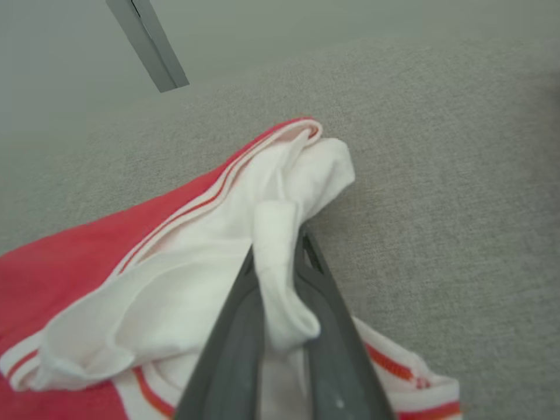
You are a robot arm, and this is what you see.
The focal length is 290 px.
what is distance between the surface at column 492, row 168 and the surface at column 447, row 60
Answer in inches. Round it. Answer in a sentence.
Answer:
Measured in 3D, the distance from the surface at column 492, row 168 to the surface at column 447, row 60 is 5 in.
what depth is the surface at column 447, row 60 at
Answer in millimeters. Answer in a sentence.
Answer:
The estimated depth of the surface at column 447, row 60 from the camera is 217 mm.
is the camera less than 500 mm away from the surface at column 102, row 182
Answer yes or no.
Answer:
yes
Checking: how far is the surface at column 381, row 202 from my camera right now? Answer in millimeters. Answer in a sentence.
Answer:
From the viewpoint of this photo, the surface at column 381, row 202 is 149 mm away.
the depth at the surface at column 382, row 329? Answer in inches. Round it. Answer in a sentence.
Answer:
The distance between the lens and the surface at column 382, row 329 is 4 in.
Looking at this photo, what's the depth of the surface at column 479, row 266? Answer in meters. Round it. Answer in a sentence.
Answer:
From the lens, the surface at column 479, row 266 is about 0.12 m away.
